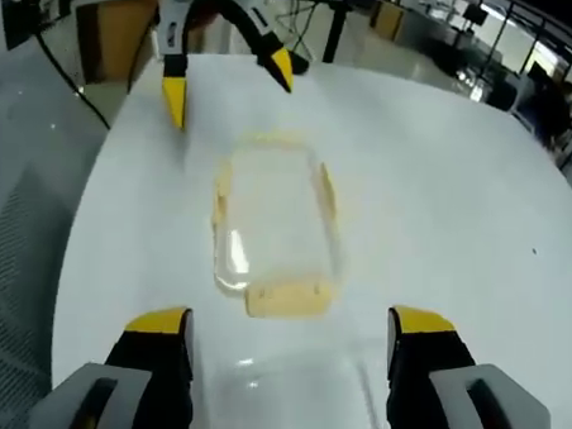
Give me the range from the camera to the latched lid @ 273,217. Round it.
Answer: about 0.25 m
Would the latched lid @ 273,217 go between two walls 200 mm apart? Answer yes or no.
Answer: yes
